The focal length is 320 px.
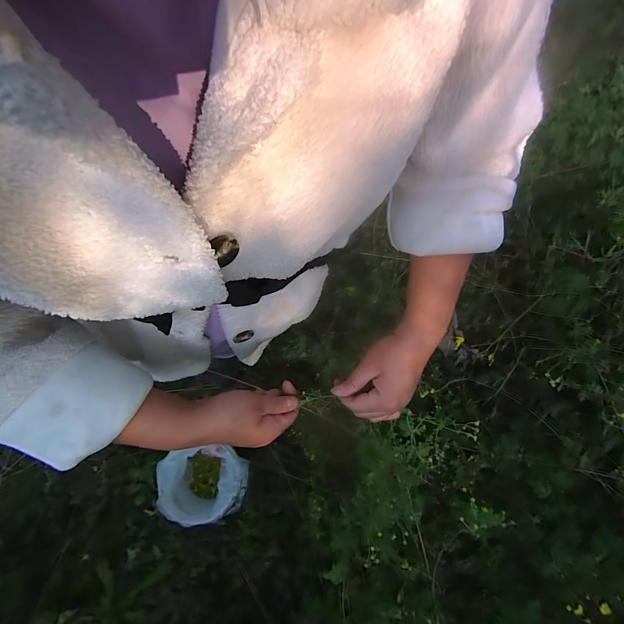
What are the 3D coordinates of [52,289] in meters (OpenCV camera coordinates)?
(-0.140, -0.012, 0.170)

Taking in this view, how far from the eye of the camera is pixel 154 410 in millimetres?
288

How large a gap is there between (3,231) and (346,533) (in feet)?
2.088

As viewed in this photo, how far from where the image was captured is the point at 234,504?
97.7cm

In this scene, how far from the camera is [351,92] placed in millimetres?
175

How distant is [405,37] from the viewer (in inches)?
6.21

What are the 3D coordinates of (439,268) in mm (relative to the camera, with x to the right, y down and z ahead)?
(133, -45, 329)

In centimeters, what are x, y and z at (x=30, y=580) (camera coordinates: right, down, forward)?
(-76.3, 72.8, 85.7)

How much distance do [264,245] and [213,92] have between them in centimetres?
10.4

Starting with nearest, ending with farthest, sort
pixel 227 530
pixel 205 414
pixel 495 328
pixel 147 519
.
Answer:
pixel 205 414 < pixel 495 328 < pixel 227 530 < pixel 147 519

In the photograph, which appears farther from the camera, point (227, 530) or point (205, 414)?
point (227, 530)

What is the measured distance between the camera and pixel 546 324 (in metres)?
0.728

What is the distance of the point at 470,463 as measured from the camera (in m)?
0.574

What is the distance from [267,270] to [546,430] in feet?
2.001

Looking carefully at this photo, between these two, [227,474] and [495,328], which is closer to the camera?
[495,328]

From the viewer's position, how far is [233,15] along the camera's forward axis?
0.120 m

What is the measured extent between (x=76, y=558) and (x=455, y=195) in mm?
1403

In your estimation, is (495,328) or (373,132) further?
(495,328)

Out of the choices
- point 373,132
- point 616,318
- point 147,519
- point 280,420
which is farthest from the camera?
point 147,519

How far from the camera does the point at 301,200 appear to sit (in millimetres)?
214

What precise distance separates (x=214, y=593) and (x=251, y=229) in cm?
109.9

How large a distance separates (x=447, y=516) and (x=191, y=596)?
78.7 centimetres

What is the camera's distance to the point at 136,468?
43.46 inches
